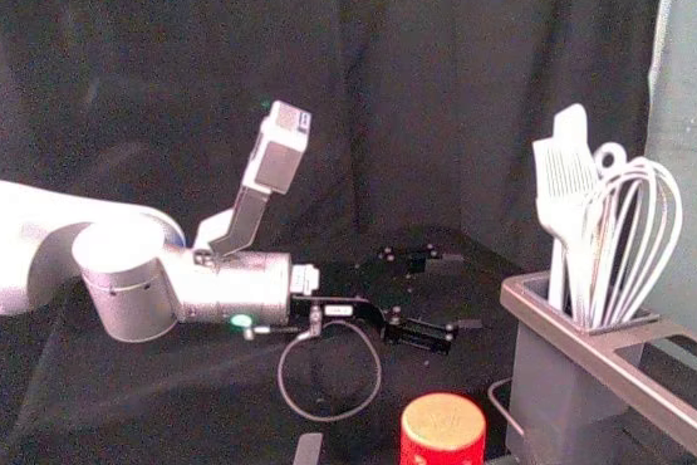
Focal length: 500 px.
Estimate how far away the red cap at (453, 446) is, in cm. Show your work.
Real span ≈ 2.7 cm
Edges: (402, 445), (484, 448)
Span in pixels = √((484 - 402)² + (448 - 445)²) = 82 px
Distance = focal length · real span / span in pixels = 500 · 2.7 / 82 = 16.5 cm
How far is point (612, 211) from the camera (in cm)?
24.3
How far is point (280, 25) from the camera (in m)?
0.68
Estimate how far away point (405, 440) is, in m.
0.17
